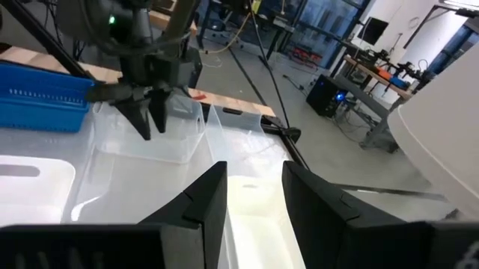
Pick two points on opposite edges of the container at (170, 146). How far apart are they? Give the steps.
Real span ≈ 24.0 cm
Edge pixels: (95, 135), (204, 127)
Span in the image = √((204 - 95)² + (135 - 127)²) = 109 px
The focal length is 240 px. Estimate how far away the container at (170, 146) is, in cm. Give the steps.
Depth = focal length × real span / span in the image = 240 × 24.0 / 109 = 52.8 cm
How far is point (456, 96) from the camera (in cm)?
20.3
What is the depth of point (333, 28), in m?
4.70
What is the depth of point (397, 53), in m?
3.55
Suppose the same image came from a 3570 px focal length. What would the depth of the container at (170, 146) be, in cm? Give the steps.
Depth = focal length × real span / span in the image = 3570 × 24.0 / 109 = 786.1 cm
